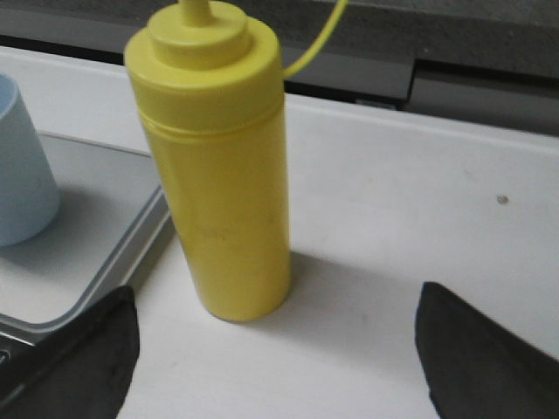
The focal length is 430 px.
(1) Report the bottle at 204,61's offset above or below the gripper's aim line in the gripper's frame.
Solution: 6.3 centimeters up
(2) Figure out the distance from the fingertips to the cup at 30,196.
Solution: 19.8 centimeters
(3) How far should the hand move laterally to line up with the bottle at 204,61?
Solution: 2.9 centimeters to the left
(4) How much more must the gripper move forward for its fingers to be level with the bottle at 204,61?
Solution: 6.0 centimeters
